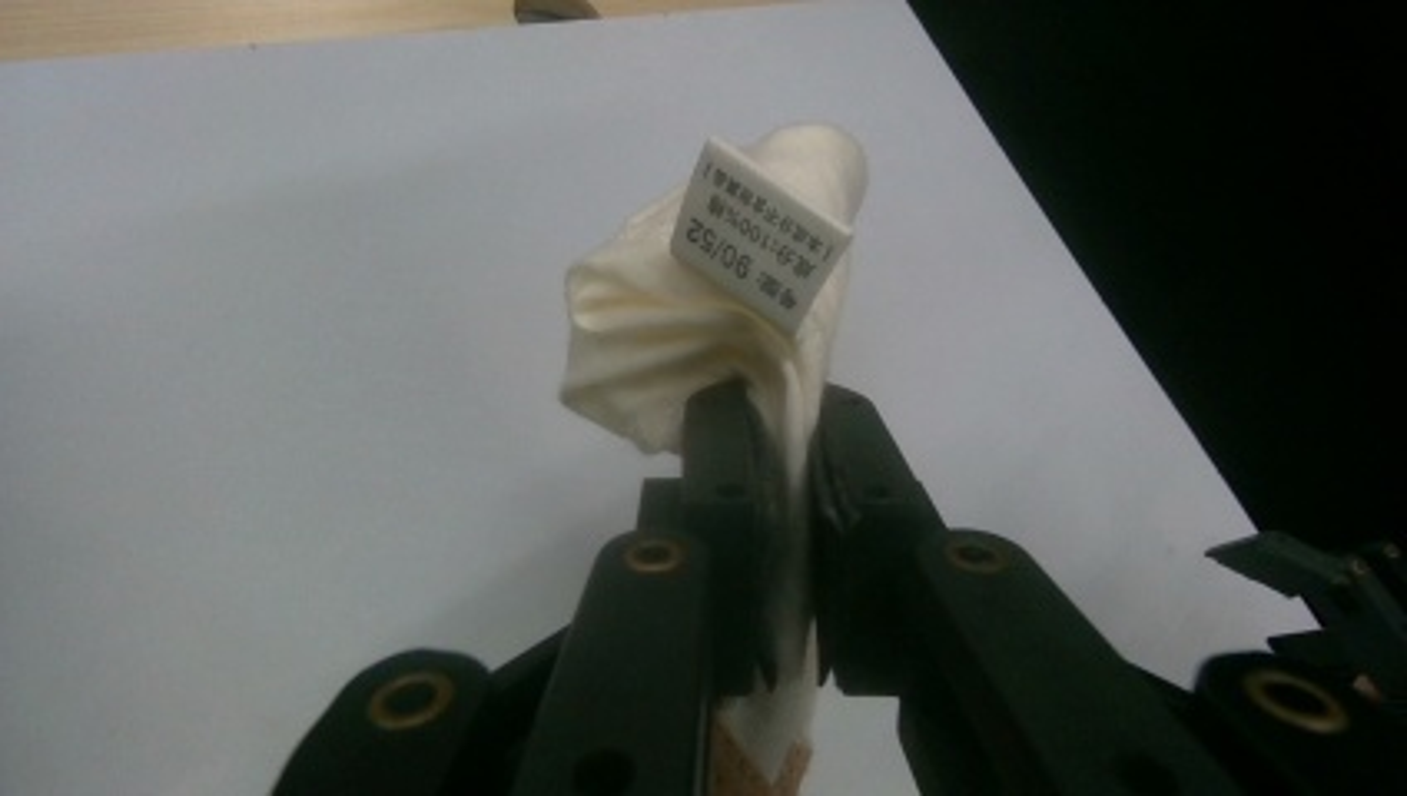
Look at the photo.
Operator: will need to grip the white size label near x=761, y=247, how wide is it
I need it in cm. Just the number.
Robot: 2.2
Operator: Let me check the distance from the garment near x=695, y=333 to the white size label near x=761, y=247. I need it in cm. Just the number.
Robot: 1.8
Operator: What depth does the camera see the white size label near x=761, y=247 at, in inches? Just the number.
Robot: 3.7
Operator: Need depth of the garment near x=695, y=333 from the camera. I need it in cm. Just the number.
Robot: 10.6
